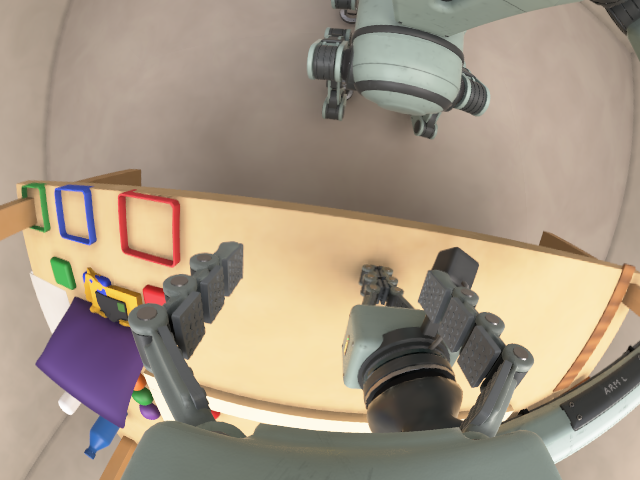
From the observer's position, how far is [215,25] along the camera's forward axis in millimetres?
786

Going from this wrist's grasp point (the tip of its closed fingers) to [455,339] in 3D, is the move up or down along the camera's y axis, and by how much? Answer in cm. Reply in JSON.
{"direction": "down", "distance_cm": 2.6}

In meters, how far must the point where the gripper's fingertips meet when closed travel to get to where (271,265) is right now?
0.185

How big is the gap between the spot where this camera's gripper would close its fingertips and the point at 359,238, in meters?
0.160

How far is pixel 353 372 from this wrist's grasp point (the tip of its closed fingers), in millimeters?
77

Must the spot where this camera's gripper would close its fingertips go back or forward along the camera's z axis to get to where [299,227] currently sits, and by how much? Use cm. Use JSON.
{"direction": "forward", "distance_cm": 15.3}

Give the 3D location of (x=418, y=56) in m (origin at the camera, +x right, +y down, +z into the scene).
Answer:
(0.191, -0.355, 0.401)

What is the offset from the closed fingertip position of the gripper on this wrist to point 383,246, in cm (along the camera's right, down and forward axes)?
(6.4, -1.3, 15.7)

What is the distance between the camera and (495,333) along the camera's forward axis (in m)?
0.091

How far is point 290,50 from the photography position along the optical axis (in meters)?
0.833

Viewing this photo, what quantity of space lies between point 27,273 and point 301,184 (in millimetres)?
1843

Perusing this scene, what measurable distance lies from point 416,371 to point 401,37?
0.547 m

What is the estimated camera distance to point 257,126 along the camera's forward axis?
0.943m

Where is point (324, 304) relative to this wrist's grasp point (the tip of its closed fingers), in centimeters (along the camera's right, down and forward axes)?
(-0.5, 6.3, 18.8)

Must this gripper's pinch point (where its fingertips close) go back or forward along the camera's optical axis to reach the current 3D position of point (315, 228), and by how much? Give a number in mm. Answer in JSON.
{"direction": "forward", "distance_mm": 153}

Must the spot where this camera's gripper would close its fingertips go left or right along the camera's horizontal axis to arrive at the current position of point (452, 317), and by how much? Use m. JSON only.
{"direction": "right", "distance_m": 0.054}

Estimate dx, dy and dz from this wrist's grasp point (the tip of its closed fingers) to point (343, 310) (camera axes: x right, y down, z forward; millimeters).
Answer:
(20, 72, 190)

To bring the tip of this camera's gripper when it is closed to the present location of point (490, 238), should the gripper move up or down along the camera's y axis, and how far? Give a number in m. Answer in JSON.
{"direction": "up", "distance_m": 0.023}

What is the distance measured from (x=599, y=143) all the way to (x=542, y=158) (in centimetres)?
57.0

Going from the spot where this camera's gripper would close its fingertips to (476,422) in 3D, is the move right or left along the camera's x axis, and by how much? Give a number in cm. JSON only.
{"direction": "right", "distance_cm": 3.6}
